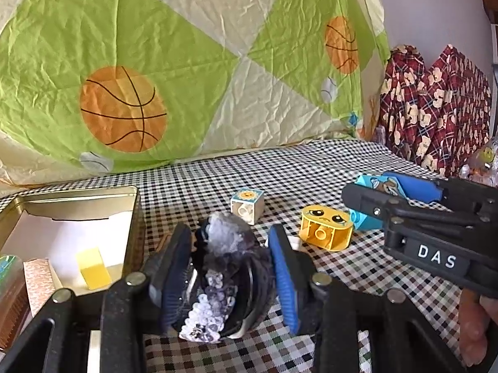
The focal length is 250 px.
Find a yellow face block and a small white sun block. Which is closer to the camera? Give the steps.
Yellow face block: pixel (326, 226), depth ≈ 25.3 cm
Small white sun block: pixel (247, 205), depth ≈ 30.8 cm
Comparison: 25.3 < 30.8
Closer to the camera: yellow face block
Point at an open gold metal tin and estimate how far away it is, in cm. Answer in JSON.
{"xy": [30, 201], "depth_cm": 27.3}
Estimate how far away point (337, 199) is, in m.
0.36
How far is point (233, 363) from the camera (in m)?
0.14
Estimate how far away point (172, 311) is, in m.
0.07
